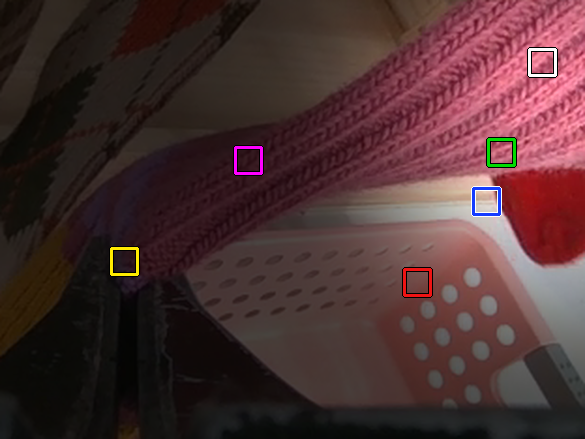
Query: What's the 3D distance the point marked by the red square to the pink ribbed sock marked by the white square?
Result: A straight line from the point marked by the red square to the pink ribbed sock marked by the white square would be 12.5 inches long.
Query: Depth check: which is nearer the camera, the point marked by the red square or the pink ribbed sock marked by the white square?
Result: Checking the point marked by the red square against the pink ribbed sock marked by the white square, the one with less depth is the pink ribbed sock marked by the white square.
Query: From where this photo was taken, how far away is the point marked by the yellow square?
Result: The point marked by the yellow square is at a depth of 4.7 inches.
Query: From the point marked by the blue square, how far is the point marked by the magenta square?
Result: The vector from the point marked by the blue square to the point marked by the magenta square has a length of 18.1 inches.
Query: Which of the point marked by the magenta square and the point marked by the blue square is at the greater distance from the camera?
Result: As for the point marked by the magenta square and the point marked by the blue square, the farther away is the point marked by the blue square.
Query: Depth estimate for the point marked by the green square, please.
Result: The depth of the point marked by the green square is 4.6 inches.
